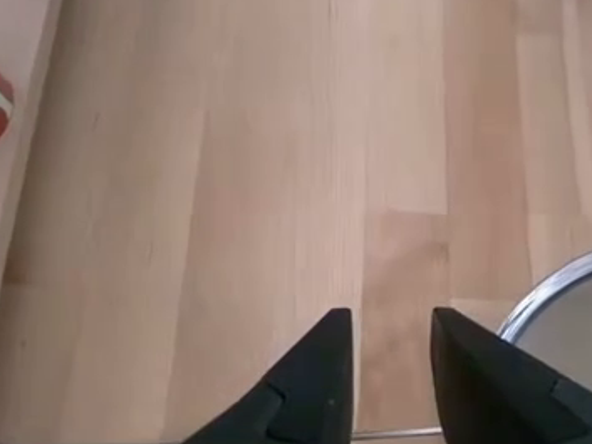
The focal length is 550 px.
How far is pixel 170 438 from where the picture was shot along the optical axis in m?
0.256

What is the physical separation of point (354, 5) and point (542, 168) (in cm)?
15.5

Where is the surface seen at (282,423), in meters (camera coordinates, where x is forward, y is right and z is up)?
(0.060, -0.001, -0.023)

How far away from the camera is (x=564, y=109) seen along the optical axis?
325 mm

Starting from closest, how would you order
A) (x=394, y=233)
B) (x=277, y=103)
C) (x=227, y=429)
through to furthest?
(x=227, y=429), (x=394, y=233), (x=277, y=103)

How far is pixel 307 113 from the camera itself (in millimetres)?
319

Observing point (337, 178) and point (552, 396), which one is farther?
point (337, 178)

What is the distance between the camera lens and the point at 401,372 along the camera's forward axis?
26.8 cm

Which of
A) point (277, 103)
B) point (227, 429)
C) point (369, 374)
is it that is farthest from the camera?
point (277, 103)

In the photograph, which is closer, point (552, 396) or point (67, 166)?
point (552, 396)

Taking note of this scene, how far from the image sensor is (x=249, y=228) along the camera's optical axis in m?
0.293

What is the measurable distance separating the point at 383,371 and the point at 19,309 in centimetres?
18.2

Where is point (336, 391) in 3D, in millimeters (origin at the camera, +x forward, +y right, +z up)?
(70, 5, -22)

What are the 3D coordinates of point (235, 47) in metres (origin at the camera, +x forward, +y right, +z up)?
(0.333, -0.035, 0.104)

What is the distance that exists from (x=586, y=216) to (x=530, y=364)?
0.264 m

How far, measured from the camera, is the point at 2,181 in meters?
0.252

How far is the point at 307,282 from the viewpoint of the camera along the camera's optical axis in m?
0.284

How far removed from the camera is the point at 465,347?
0.266ft

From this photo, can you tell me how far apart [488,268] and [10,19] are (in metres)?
0.273

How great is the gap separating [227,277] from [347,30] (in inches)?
6.75

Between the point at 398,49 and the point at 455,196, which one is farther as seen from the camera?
the point at 398,49

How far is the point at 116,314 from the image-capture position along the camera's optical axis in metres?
0.276

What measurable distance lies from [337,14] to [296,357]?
1.001 feet
